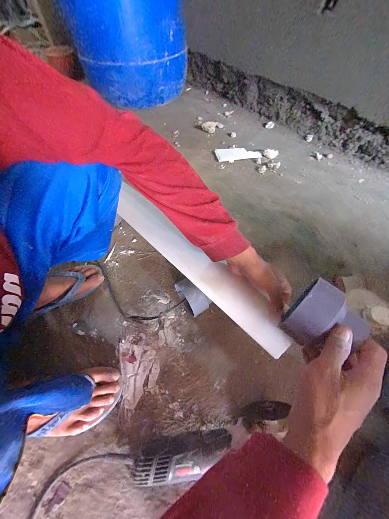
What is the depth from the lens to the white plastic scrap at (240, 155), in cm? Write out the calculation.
Edges: (214, 156), (261, 153)
Physical size parallel to the image plane ≈ 22.9 cm
Size in the image = √((261 - 214)² + (156 - 153)²) = 47 px
Focal length ≈ 190 px
Depth = focal length × physical size / size in the image = 190 × 22.9 / 47 = 92.6 cm
